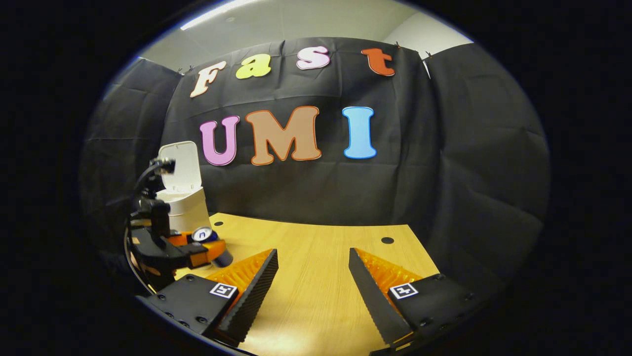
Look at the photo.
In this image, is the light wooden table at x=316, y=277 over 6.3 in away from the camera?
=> Yes
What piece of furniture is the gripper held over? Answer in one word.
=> Table
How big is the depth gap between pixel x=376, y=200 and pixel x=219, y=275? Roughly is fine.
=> About 25 in
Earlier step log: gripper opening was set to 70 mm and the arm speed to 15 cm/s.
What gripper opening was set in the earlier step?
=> 70 mm
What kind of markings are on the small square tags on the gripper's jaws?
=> They have black and white square marker patterns.
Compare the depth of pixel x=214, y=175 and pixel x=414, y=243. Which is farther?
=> Pixel x=214, y=175
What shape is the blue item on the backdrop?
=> It is shaped like a capital letter I.
